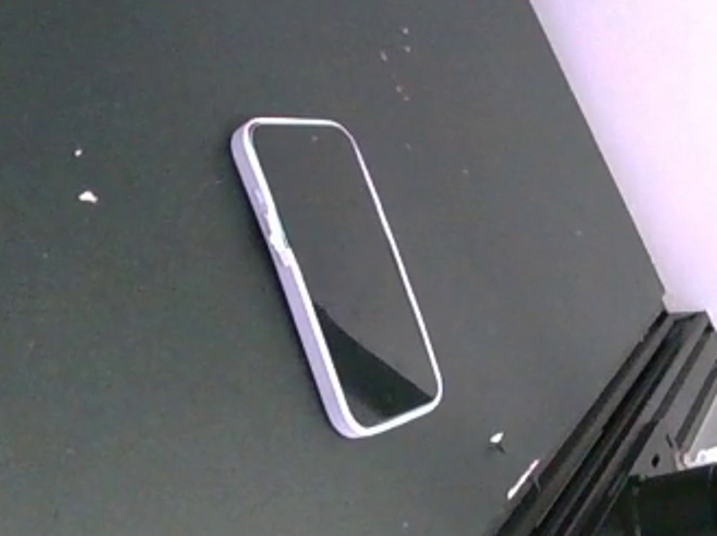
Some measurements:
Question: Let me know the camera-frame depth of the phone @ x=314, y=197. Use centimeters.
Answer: 39.8 centimetres.

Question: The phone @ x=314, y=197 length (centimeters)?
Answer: 15.2 centimetres.

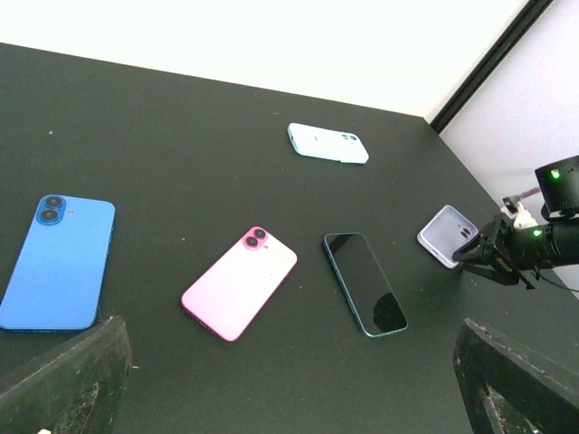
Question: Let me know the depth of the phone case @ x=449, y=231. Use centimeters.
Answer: 62.6 centimetres.

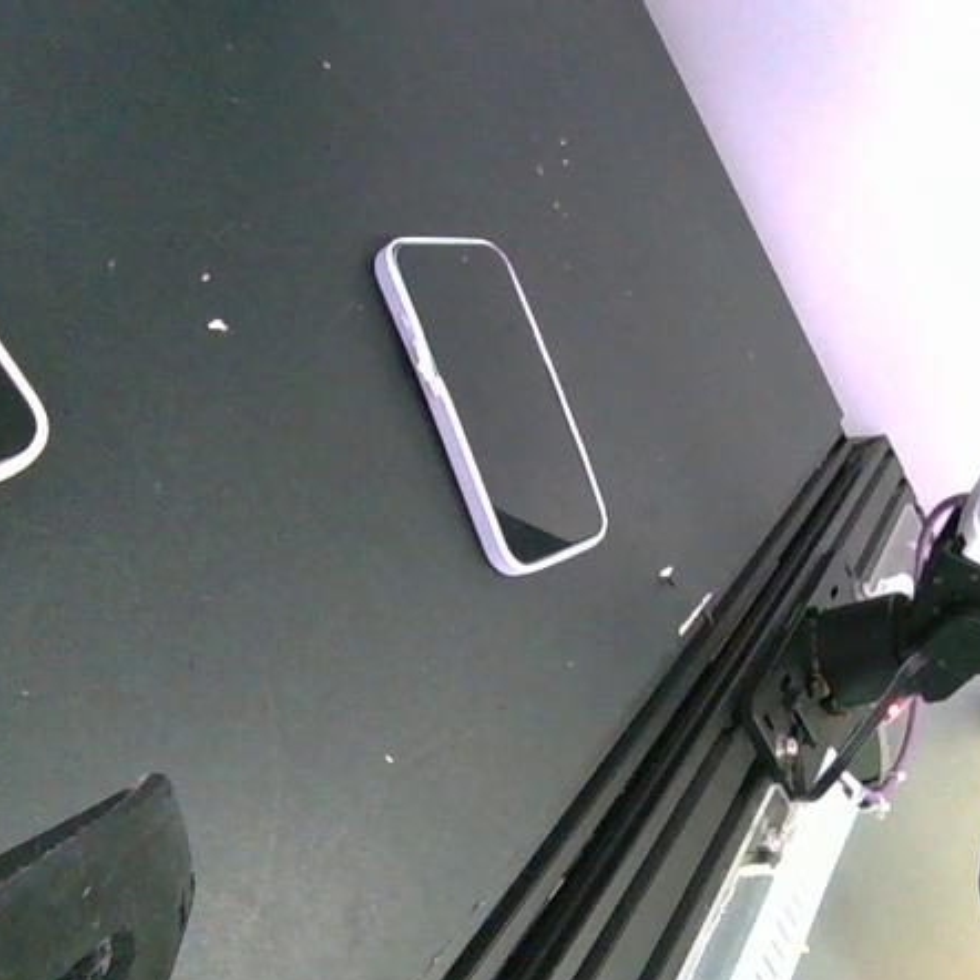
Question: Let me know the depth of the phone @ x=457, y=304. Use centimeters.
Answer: 37.9 centimetres.

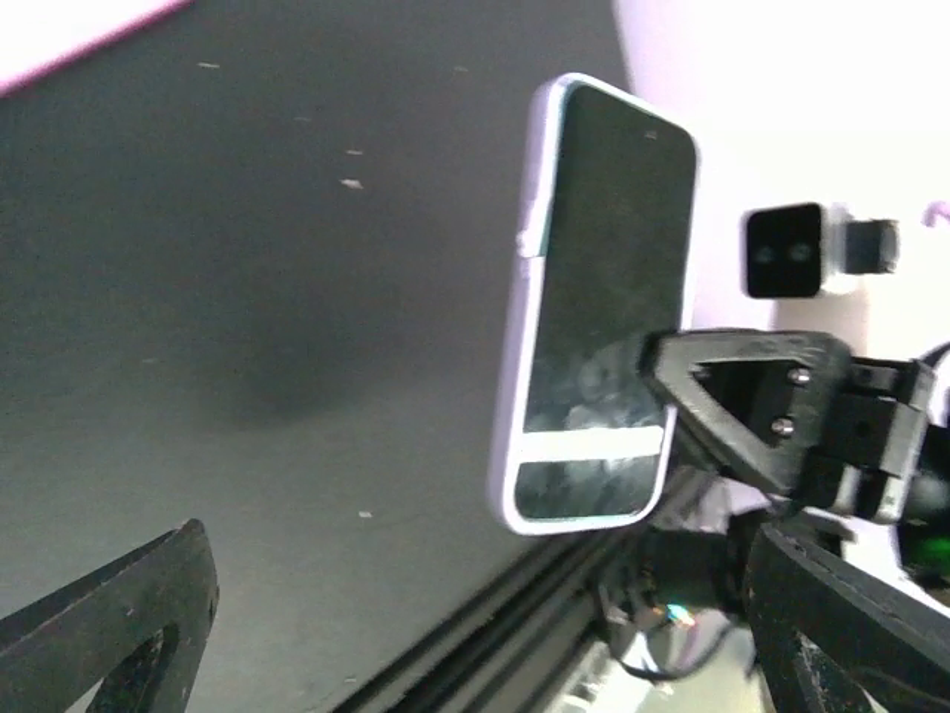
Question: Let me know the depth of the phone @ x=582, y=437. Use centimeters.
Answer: 19.9 centimetres.

